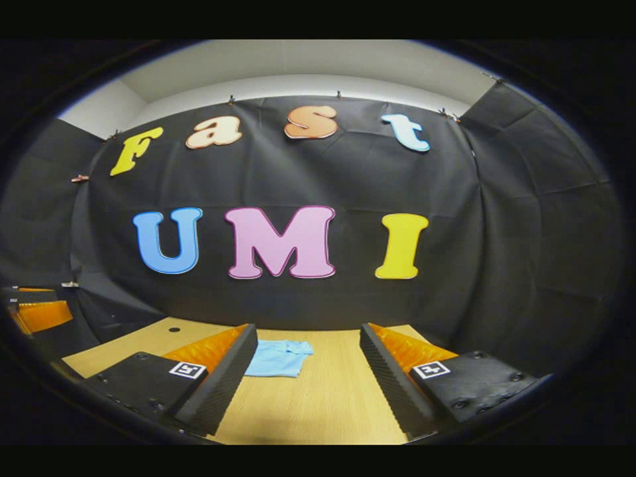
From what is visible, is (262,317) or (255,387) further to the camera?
(262,317)

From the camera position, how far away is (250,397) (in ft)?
1.06

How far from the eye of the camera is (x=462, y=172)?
25.26 inches

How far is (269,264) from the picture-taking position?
0.67m

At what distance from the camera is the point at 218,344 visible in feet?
0.32

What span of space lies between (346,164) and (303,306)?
1.961ft

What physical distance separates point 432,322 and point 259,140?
1.11 metres

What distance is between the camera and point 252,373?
0.44m

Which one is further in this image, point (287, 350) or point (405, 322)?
point (405, 322)

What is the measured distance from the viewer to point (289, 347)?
0.61 metres

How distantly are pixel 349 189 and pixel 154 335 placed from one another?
106.9 cm

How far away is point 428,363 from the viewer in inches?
2.59

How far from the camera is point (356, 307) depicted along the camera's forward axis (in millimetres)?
722

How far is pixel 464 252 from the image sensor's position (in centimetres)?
67.3

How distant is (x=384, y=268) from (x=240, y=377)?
2.233 feet

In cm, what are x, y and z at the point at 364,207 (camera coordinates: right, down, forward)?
(15.9, -12.0, 66.5)

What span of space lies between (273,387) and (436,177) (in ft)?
3.26

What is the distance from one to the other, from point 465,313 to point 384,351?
3.020ft

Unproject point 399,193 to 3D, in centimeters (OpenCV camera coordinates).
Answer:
(29.6, -18.8, 66.4)

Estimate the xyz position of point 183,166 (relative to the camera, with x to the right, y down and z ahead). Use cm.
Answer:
(-52.0, -33.9, 59.6)

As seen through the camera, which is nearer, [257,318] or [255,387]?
[255,387]
